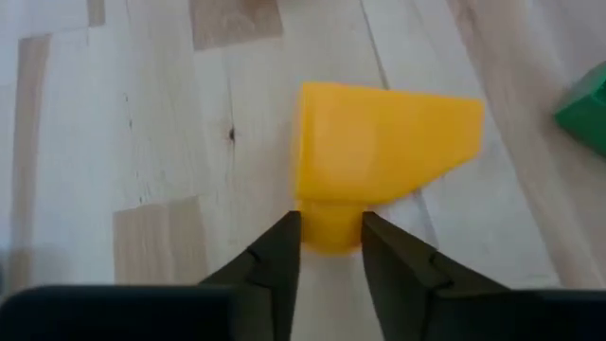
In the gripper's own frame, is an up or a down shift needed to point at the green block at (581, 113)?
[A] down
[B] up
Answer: B
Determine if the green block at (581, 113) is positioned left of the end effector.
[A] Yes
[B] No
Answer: B
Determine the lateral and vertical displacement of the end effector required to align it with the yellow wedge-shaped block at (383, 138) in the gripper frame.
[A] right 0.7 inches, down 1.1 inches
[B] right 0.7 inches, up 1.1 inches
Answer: B
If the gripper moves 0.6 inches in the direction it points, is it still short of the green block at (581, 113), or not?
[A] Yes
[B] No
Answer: A
